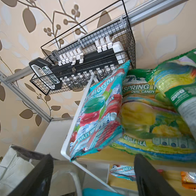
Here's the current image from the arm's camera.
Relative to where the hand is now, is the yellow-green packet @ (148, 118) left or right?

right

At what distance from the camera does the teal-red packet @ (96, 115) appear?

18.9 cm

Does the extended centerline of the gripper come within 1 cm of the teal-red packet @ (96, 115)? (yes/no)

no

